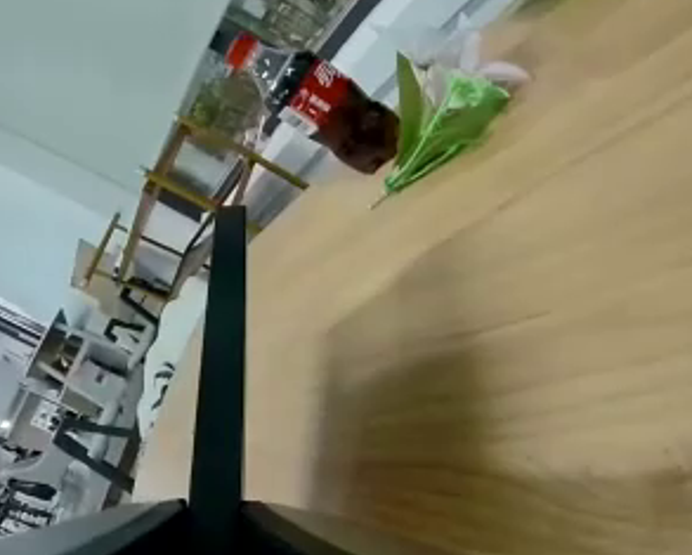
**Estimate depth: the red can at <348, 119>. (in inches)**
11.7 in

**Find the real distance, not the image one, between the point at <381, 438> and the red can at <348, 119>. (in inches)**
9.6 in

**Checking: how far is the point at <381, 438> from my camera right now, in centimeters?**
17.8 cm

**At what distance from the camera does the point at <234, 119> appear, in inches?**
58.6 in

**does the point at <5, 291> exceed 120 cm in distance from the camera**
Yep

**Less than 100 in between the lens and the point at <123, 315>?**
Yep

